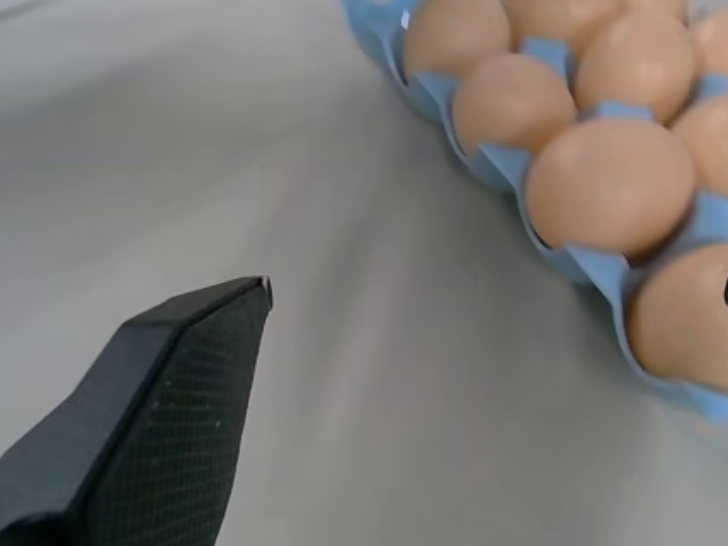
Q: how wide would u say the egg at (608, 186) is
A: 4.6 centimetres
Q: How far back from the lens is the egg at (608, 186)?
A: 18.2 centimetres
